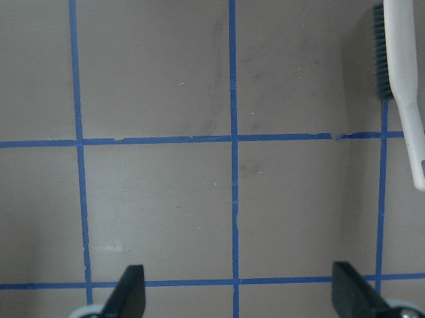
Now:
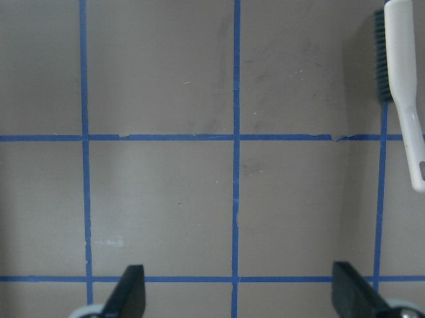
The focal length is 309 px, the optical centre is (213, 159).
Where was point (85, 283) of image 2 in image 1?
[84, 289]
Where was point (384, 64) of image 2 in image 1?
[384, 60]
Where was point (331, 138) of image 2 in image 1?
[330, 137]
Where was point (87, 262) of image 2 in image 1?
[86, 268]
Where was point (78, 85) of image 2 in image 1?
[71, 89]
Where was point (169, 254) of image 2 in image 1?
[169, 257]
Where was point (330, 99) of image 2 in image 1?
[329, 97]
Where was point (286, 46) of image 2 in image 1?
[283, 44]
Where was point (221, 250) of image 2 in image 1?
[221, 253]
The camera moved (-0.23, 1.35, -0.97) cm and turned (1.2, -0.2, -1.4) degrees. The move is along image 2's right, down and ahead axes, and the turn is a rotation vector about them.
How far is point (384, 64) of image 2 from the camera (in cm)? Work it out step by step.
In image 1: (384, 60)
Lens distortion: small
With the camera's turn undone = (384, 60) rotated by (-1.2, 0.2, 1.4) degrees = (387, 71)
Parallax in y = 71 - 64 = 7 px, too small to triangulate
Depth ~ 47.7 cm
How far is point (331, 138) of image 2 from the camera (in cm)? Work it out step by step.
In image 1: (330, 137)
Lens distortion: small
With the camera's turn undone = (330, 137) rotated by (-1.2, 0.2, 1.4) degrees = (332, 146)
Parallax in y = 146 - 138 = 8 px, too small to triangulate
Depth ~ 49.7 cm
